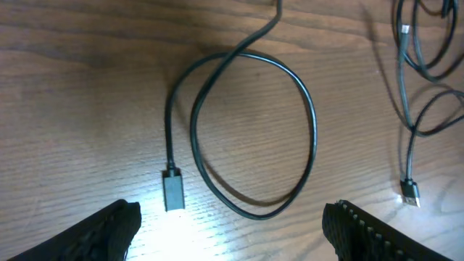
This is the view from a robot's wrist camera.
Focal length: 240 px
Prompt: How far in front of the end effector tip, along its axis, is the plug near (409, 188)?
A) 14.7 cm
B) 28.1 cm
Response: A) 14.7 cm

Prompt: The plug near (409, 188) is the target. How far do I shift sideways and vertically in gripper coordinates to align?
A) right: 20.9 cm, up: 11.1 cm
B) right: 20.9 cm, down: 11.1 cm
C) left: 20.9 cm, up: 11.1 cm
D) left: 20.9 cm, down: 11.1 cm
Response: B) right: 20.9 cm, down: 11.1 cm

